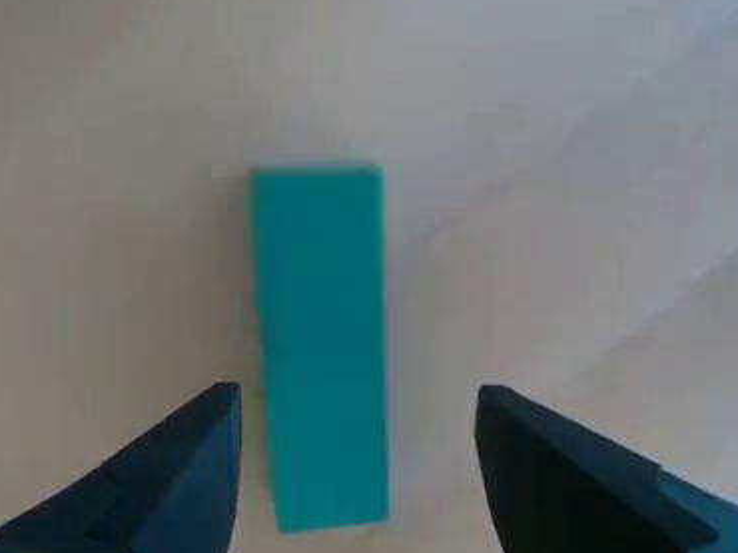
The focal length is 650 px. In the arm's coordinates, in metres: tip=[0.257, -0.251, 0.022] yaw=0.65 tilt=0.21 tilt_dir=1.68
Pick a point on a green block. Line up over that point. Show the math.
Green block: at (322, 346)
Spot straight below the gripper: (342, 359)
Offset right in the picture ~ -0.004 m
Offset up in the picture ~ 0.003 m
Picture right, in the arm's axes = (cos(yaw), sin(yaw)) = (cos(0.65), sin(0.65)) = (0.796, 0.605)
Picture up, in the arm's axes = (-sin(yaw), cos(yaw)) = (-0.605, 0.796)
Move = offset right * picture right + offset up * picture up = -0.004 * (0.796, 0.605) + 0.003 * (-0.605, 0.796) = (-0.005, 0.000) m
New position = tip + move = (0.257, -0.251) + (-0.005, 0.000) = (0.252, -0.251) m
Length of the move = sqrt((-0.005)**2 + 0.000**2) = 0.005 m
Lined up already (within 0.02 m)? 0.005 < 0.02, so yes
